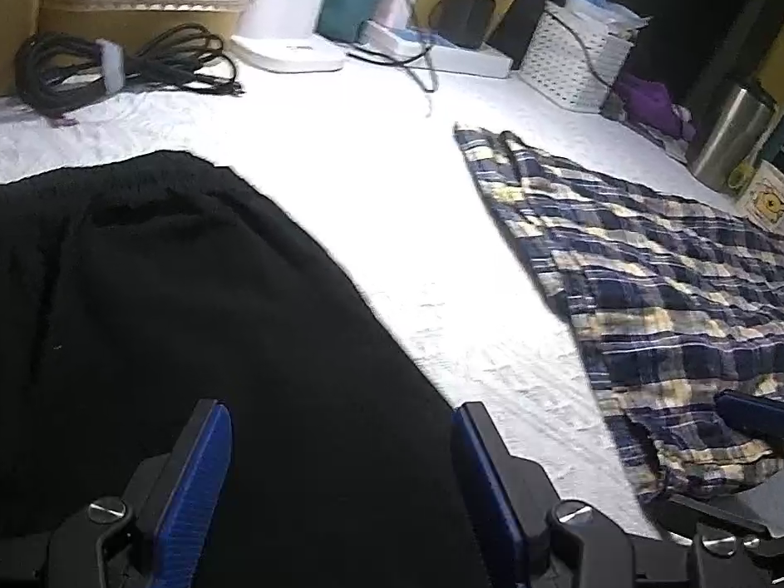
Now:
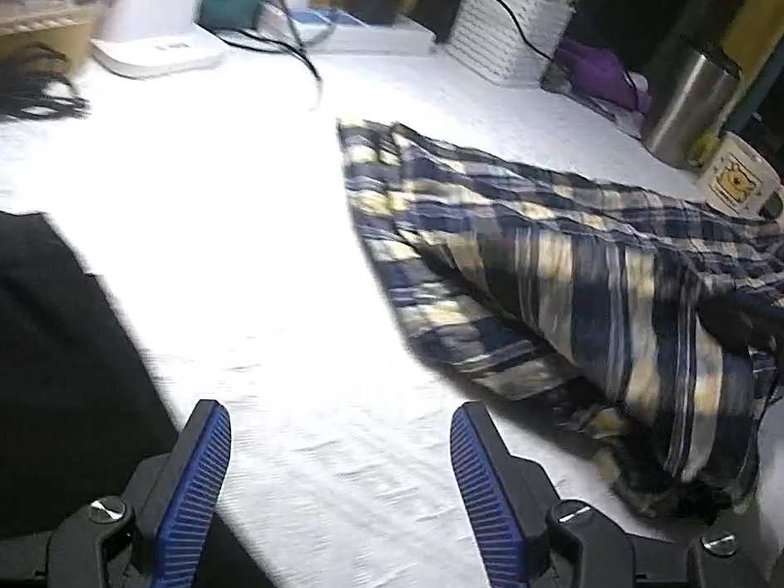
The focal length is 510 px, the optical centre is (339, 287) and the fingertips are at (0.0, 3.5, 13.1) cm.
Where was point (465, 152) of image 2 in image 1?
[558, 160]
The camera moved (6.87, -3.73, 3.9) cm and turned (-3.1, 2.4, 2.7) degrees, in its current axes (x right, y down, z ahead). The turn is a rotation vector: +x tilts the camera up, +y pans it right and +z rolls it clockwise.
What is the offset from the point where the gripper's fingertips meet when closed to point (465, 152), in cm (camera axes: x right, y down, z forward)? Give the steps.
Same point in image 1: (558, 160)
Lens distortion: too large to triangulate
Depth ~ 33.5 cm
Right of the camera ~ 8.7 cm
Down from the camera ~ -9.3 cm
From the fingertips = (right, down, depth) - fingertips = (8.7, -9.3, 33.5) - (0.0, 3.5, 13.1) = (8.7, -12.8, 20.4) cm
Would closing now pinch that exact spot? no
